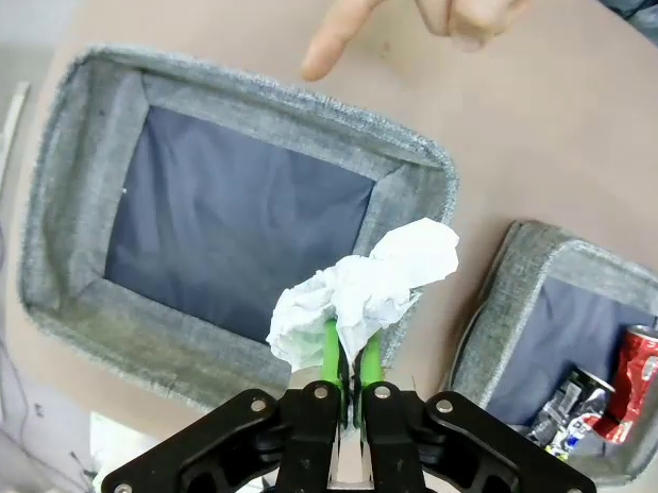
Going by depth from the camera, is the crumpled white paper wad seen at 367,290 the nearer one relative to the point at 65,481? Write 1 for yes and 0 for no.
1
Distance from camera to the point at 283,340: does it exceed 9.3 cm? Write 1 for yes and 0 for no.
1
